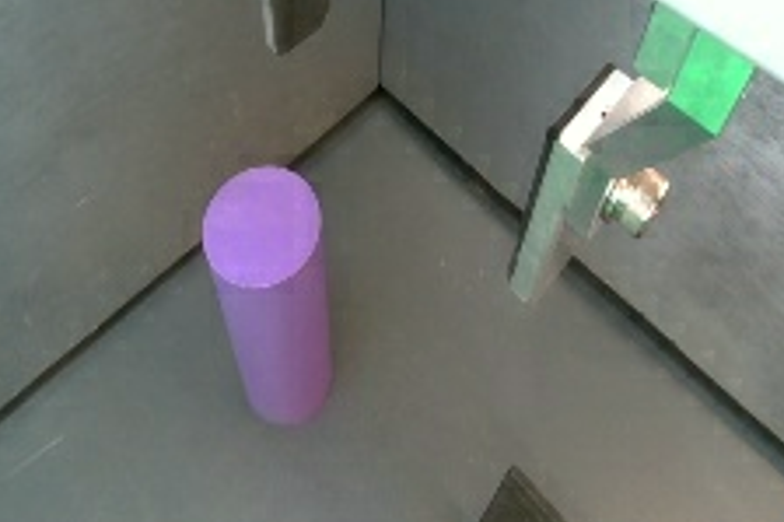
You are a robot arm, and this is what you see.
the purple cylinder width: 0.04 m
